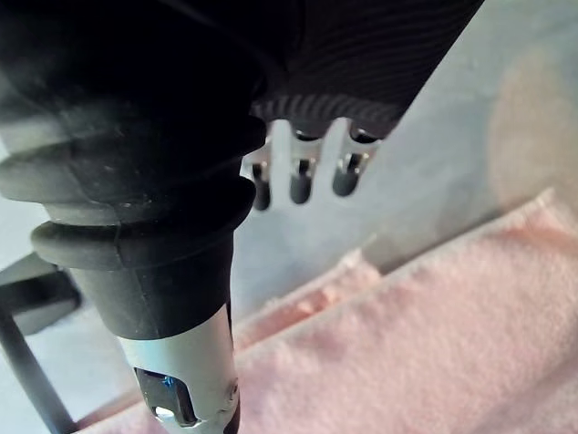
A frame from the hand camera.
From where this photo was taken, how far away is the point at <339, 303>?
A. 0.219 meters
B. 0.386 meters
A.
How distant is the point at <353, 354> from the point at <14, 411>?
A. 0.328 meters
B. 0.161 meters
A.
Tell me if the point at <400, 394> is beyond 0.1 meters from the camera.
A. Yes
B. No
A.
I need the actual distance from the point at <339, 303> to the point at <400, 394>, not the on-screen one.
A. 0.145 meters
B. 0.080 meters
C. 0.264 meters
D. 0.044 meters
B.
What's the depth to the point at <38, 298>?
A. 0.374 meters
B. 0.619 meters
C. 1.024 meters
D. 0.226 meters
D.
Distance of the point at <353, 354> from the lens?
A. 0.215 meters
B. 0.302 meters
A.
